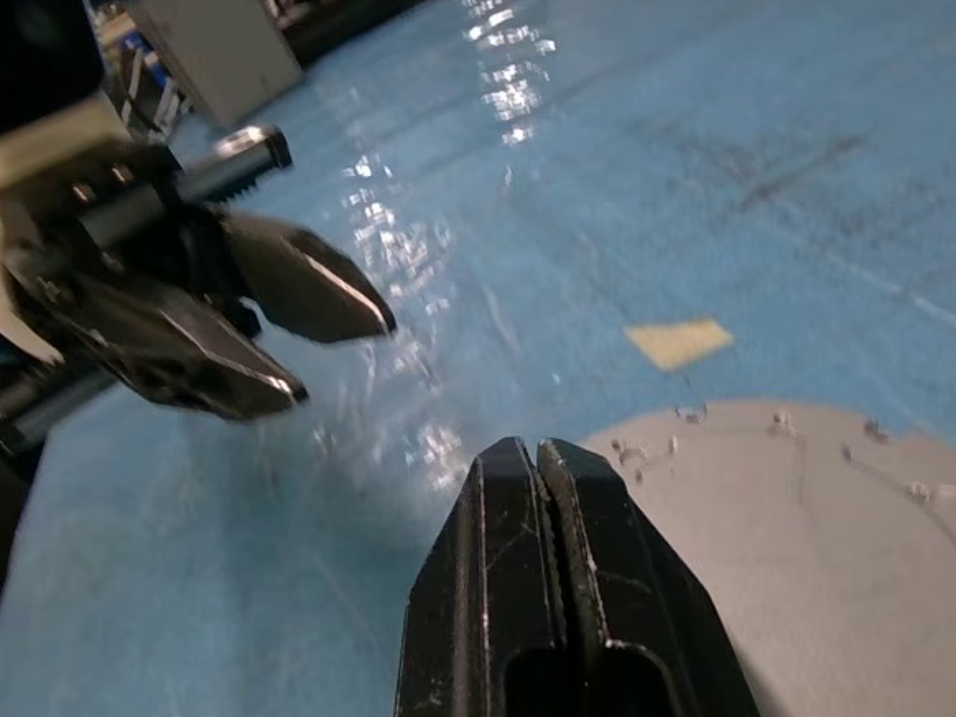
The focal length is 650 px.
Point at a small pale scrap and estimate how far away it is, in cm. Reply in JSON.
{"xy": [670, 346], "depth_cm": 21.4}
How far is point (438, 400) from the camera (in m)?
0.243
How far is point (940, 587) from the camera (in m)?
0.083
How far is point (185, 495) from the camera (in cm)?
26.5
